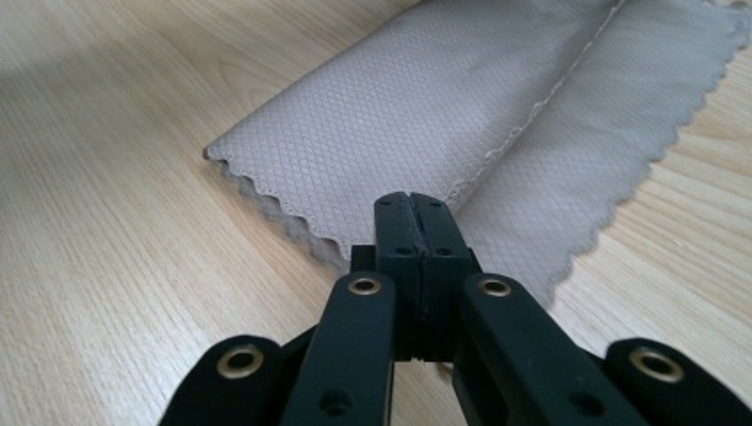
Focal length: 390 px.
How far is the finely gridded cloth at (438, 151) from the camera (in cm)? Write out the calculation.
True span ≈ 18.2 cm
Edge pixels: (208, 151), (664, 151)
Span in the image = 664 - 208 = 456 px
Distance = focal length · true span / span in the image = 390 · 18.2 / 456 = 15.6 cm
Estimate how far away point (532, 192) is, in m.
0.142
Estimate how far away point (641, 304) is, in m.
0.119
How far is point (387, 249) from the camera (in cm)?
8.1
